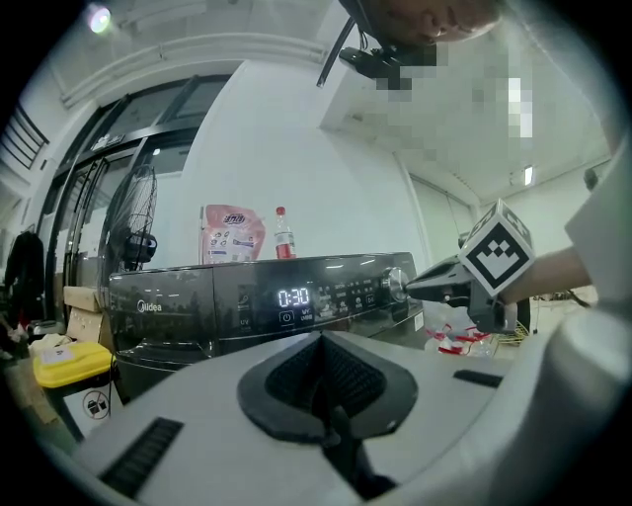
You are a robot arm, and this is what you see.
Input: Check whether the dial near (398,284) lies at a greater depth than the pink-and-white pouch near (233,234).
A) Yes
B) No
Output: B
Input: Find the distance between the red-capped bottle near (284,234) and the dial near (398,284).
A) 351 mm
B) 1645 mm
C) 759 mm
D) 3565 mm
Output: A
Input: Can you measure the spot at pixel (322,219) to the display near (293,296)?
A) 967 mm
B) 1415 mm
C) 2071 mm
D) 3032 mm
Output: A
